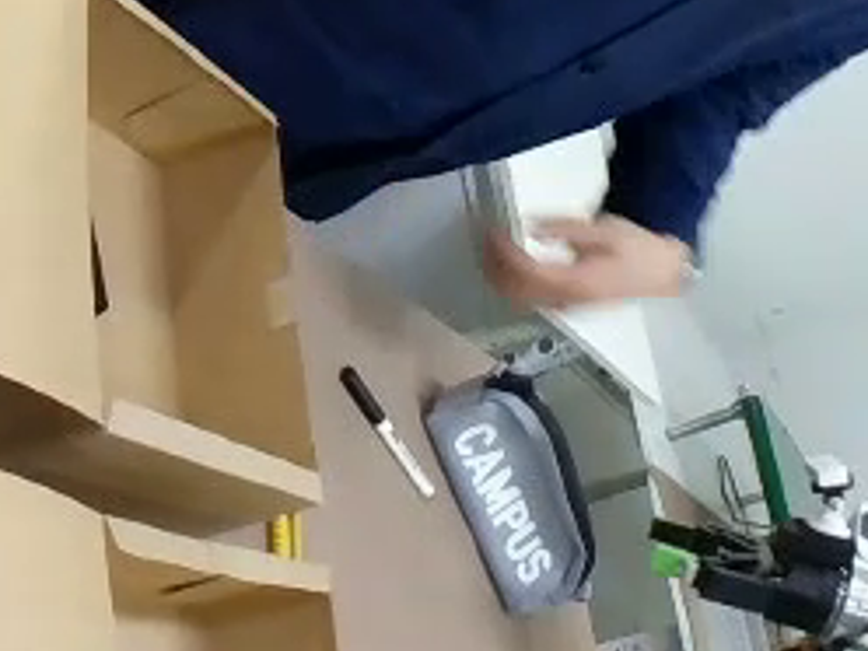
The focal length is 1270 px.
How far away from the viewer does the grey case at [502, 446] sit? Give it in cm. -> ~107.3 centimetres.
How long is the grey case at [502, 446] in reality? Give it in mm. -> ~219 millimetres.
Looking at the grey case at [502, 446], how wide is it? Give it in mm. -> ~108 millimetres.
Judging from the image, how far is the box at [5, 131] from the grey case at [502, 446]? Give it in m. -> ~0.648 metres.
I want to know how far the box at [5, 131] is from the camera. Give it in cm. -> ~45.5 centimetres.
